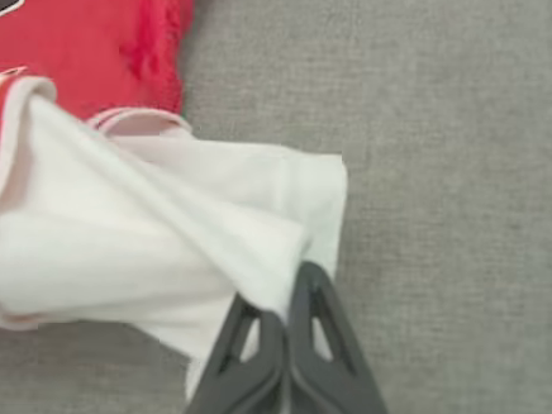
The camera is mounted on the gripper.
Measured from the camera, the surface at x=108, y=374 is 17.7 centimeters away.
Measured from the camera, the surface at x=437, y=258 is 18.6 centimeters away.
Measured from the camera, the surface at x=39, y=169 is 13.7 centimeters away.
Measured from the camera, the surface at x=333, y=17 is 26.4 centimeters away.
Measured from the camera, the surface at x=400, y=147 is 21.3 centimeters away.
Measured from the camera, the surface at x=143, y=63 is 23.7 centimeters away.
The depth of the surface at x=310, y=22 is 26.3 centimeters.
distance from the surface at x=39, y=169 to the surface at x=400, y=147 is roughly 12.2 centimeters
